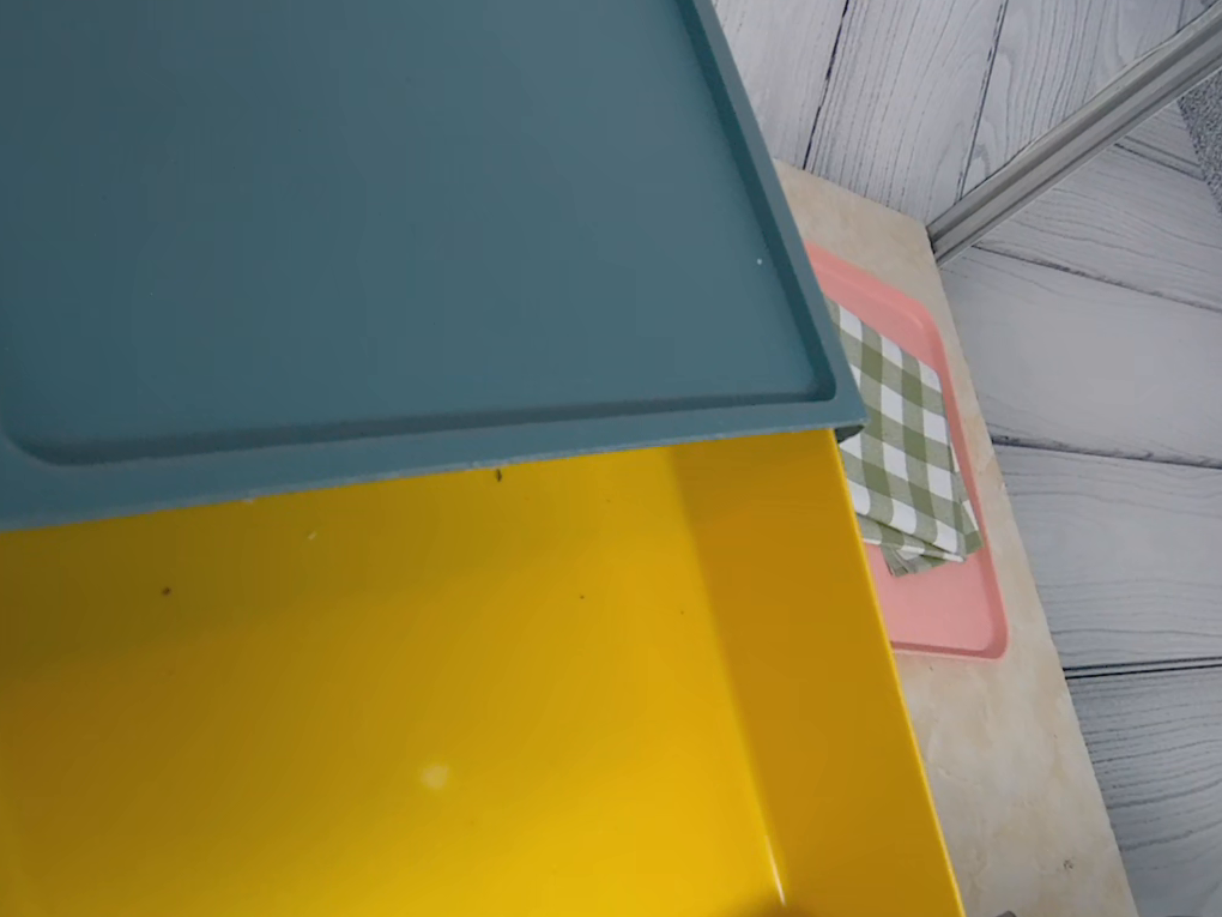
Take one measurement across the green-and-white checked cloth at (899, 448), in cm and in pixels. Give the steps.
Actual size ≈ 18.0 cm
Edge pixels: (868, 325), (929, 567)
Size in the image = √((929 - 868)² + (567 - 325)²) = 250 px
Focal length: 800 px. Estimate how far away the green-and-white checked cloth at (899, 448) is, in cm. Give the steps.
Depth = focal length × actual size / size in the image = 800 × 18.0 / 250 = 57.6 cm
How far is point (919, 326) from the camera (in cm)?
70.2
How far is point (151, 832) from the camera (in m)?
0.147
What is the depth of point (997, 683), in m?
0.627
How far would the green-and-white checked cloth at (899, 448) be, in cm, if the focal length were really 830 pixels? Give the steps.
Depth = focal length × actual size / size in the image = 830 × 18.0 / 250 = 59.8 cm
